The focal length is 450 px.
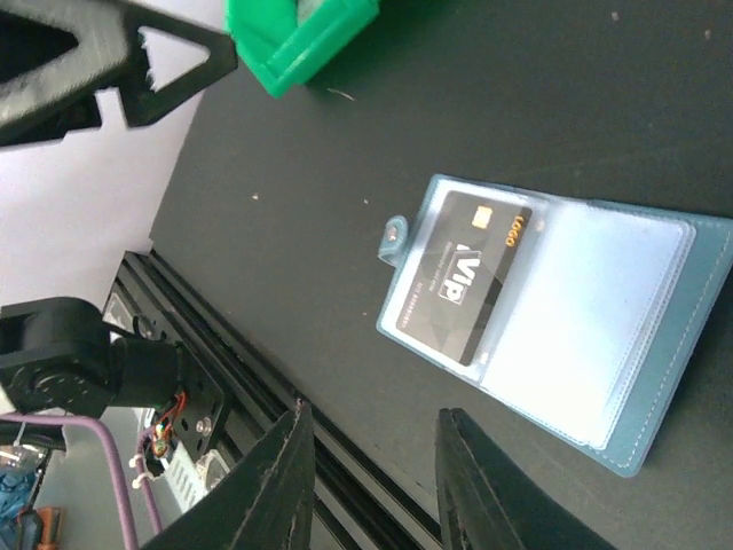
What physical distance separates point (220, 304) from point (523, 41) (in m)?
0.34

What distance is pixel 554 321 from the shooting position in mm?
198

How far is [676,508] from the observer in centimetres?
16.4

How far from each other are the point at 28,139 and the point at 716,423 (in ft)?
0.96

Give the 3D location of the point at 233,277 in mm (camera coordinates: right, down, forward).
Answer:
(-124, 1, 432)

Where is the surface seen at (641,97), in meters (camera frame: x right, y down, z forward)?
(0.130, -0.083, 0.206)

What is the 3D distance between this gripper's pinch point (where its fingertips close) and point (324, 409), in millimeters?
217

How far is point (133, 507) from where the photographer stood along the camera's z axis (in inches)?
17.98

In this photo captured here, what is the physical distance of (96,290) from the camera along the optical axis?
66.7 centimetres

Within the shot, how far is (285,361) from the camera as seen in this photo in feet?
1.13

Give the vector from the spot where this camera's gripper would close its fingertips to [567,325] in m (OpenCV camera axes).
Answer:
(0.087, -0.012, 0.099)

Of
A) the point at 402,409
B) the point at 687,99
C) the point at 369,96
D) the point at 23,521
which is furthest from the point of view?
the point at 23,521

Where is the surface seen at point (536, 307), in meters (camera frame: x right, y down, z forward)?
(0.080, 0.014, 0.205)

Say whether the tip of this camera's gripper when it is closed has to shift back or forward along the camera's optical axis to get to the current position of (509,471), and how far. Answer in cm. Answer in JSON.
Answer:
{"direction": "back", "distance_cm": 3.1}

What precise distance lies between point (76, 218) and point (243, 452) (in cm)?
46.2

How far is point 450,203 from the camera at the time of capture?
25.2cm

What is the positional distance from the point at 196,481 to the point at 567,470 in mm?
312

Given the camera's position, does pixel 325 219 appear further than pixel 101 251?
No

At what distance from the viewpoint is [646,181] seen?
19.7 centimetres

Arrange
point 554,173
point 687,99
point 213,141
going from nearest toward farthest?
1. point 687,99
2. point 554,173
3. point 213,141

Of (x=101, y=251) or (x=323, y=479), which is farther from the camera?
(x=101, y=251)

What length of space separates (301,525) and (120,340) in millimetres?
382

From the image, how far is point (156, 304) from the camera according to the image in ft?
1.76

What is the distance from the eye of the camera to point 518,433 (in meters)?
0.21

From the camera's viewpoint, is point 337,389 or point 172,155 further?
point 172,155

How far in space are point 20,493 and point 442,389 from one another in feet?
2.55

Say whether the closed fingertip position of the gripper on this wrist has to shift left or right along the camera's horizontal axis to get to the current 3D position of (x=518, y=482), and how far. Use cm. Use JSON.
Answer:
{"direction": "right", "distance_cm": 1.9}
